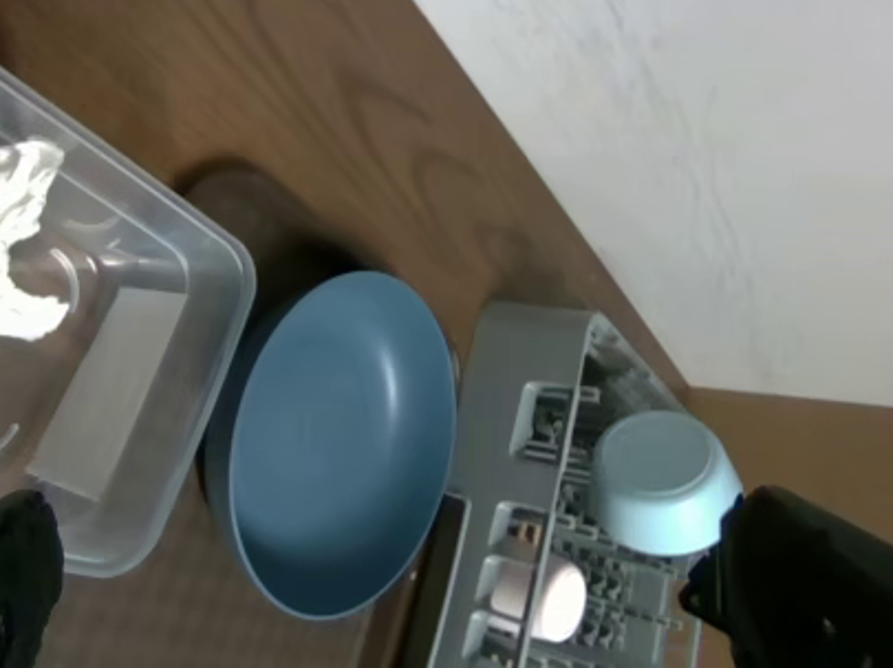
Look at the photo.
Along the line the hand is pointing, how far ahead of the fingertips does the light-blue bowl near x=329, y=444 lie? 304 mm
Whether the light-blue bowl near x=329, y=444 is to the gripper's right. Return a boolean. false
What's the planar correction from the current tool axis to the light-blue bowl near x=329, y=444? left by 41 mm, down by 237 mm
